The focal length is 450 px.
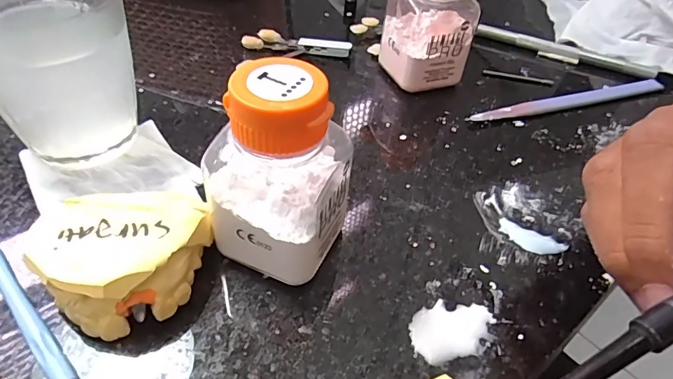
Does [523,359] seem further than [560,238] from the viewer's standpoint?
No

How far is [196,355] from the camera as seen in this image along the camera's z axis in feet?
0.476

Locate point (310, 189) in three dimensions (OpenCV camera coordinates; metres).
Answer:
(-0.009, 0.000, 0.160)

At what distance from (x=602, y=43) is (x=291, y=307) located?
0.290 meters

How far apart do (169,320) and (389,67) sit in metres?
0.186

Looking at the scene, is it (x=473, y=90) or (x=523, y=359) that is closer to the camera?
(x=523, y=359)

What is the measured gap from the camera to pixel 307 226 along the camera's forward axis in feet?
0.485

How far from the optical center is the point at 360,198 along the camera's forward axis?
0.659ft

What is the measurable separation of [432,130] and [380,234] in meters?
0.080

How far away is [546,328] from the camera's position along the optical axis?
0.161 meters

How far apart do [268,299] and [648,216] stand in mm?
119

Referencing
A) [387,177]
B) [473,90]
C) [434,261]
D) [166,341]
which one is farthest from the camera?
[473,90]

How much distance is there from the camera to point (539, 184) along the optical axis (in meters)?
0.215

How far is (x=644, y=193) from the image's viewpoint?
0.123 meters

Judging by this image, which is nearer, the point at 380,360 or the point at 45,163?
the point at 380,360

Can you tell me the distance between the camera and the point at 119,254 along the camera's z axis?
14.2cm

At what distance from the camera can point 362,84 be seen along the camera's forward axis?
0.877 feet

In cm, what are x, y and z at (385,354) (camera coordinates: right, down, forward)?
(1.6, 5.5, 15.1)

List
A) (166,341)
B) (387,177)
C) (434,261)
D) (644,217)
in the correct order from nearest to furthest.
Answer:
(644,217), (166,341), (434,261), (387,177)

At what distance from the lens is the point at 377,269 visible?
174 millimetres

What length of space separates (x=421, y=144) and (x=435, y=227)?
0.182 ft

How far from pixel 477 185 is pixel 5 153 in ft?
0.706

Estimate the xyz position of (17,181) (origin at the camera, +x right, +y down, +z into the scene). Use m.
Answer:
(-0.135, -0.003, 0.192)
